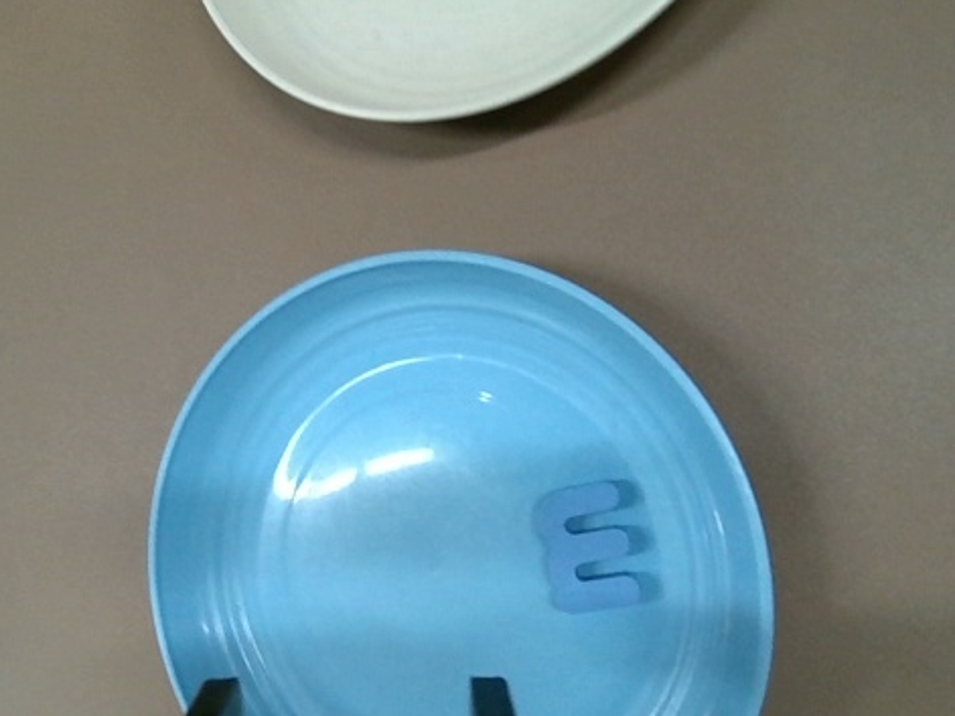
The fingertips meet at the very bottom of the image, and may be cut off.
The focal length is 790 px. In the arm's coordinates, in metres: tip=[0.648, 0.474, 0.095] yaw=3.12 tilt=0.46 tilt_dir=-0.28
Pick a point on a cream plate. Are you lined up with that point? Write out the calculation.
Cream plate: pixel (443, 19)
Going straight down, the gripper lands at: (494, 616)
Gap right in the picture: about -0.014 m
Gap up in the picture: about 0.191 m
Picture right, in the arm's axes = (cos(yaw), sin(yaw)) = (cos(3.12), sin(3.12)) = (-1.000, 0.022)
Picture up, in the arm's axes = (-sin(yaw), cos(yaw)) = (-0.022, -1.000)
Move = gap right * picture right + gap up * picture up = -0.014 * (-1.000, 0.022) + 0.191 * (-0.022, -1.000) = (0.010, -0.191) m
Target = tip + move = (0.648, 0.474) + (0.010, -0.191) = (0.658, 0.283) m
Length of the move = sqrt(0.010^2 + (-0.191)^2) = 0.191 m
Lined up (within 0.02 m)? 0.191 >= 0.02, so no
